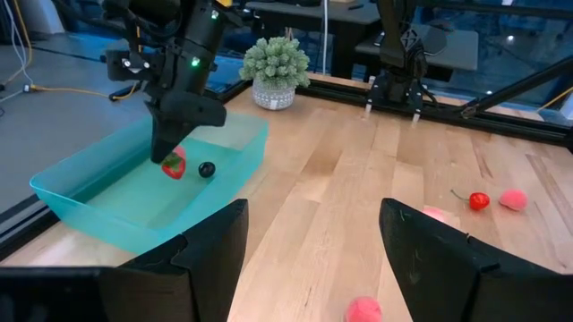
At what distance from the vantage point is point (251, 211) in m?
0.39

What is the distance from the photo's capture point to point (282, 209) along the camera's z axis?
39.5cm

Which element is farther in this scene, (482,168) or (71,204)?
(482,168)

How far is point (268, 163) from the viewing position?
0.48m

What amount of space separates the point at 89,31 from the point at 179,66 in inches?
215.36

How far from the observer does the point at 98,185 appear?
0.39 meters

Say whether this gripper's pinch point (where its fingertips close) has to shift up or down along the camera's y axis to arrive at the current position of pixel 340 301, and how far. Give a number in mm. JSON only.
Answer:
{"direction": "down", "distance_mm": 121}

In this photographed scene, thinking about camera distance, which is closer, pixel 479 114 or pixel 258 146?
pixel 258 146

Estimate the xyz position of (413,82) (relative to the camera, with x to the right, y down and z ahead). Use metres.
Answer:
(0.281, -0.184, 0.652)

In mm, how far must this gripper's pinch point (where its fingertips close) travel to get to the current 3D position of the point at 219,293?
45

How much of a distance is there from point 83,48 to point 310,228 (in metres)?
5.12

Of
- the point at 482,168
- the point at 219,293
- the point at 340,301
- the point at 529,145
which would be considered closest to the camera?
the point at 219,293

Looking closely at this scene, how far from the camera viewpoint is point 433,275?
7.2cm

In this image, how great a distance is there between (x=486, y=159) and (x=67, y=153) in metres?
2.59

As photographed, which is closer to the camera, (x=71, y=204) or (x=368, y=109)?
(x=71, y=204)

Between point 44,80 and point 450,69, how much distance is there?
4.02m

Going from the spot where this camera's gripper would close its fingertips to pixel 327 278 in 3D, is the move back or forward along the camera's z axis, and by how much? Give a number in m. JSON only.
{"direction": "forward", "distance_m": 0.203}

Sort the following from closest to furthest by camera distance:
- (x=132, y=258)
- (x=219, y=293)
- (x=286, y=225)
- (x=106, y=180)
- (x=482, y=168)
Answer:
1. (x=219, y=293)
2. (x=132, y=258)
3. (x=286, y=225)
4. (x=106, y=180)
5. (x=482, y=168)

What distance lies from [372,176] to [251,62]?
13.47 inches

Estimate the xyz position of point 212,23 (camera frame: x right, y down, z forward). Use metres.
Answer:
(-0.088, -0.162, 0.332)

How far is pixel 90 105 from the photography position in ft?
9.16

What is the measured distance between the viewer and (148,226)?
355 mm

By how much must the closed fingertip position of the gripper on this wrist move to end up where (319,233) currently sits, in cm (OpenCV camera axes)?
(2.8, 6.8, 25.6)

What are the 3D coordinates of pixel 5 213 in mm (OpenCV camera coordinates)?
(-1577, 276, 1599)

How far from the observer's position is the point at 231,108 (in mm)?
648

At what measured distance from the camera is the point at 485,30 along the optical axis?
10.064 ft

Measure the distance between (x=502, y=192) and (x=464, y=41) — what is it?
87.4 cm
